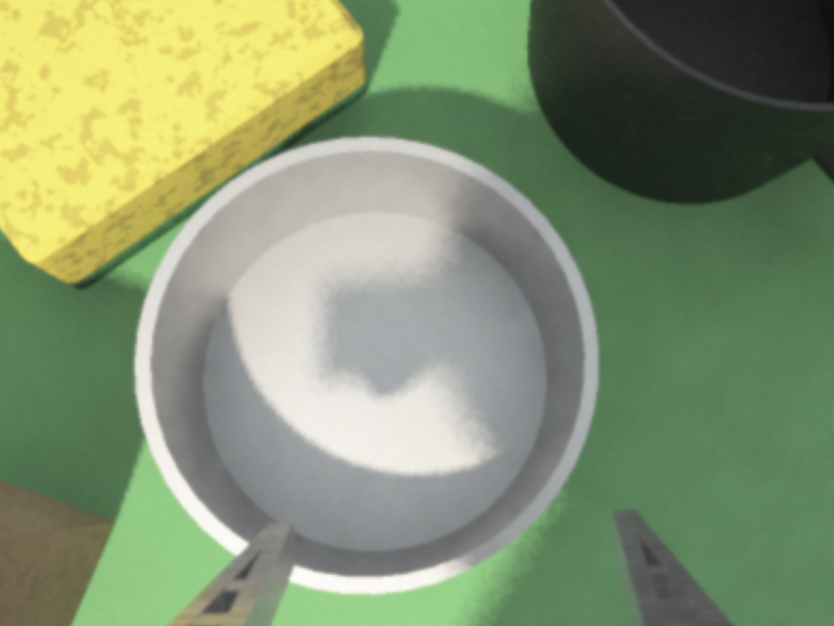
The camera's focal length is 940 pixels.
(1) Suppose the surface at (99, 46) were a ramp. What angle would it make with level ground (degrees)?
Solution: 0
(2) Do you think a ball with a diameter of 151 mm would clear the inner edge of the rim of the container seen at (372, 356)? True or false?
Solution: False.
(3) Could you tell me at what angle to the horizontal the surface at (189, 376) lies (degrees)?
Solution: 84
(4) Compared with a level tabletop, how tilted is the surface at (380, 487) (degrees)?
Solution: 0
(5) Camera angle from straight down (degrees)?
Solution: 10
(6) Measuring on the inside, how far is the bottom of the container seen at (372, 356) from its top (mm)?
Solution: 37
